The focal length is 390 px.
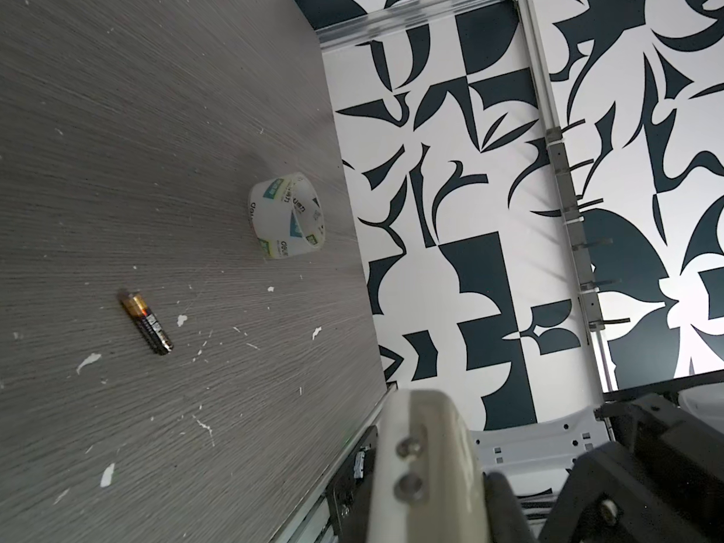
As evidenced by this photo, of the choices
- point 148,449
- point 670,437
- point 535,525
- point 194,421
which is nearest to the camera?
point 670,437

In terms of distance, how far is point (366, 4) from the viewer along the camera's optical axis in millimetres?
836

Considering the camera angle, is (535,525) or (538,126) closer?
(535,525)

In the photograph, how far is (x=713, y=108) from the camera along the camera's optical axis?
0.687 m

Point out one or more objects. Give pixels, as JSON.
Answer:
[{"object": "clear tape roll", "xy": [287, 221]}]

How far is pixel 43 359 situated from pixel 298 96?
21.29 inches

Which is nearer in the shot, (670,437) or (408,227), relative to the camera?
(670,437)

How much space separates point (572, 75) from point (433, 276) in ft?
1.630

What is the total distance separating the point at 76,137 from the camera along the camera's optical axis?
279 mm

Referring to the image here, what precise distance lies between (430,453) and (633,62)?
0.972m

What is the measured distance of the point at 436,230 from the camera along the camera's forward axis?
0.846m

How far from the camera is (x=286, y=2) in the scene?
0.709 meters

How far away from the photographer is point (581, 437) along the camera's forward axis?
403mm

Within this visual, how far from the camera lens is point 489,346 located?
31.93 inches

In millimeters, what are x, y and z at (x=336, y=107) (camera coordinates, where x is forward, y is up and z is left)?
(906, 345, 48)

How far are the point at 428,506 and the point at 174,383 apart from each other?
11.03 inches

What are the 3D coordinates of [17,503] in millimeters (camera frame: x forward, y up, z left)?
(210, -99, 152)

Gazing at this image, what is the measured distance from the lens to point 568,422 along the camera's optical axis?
0.418 meters
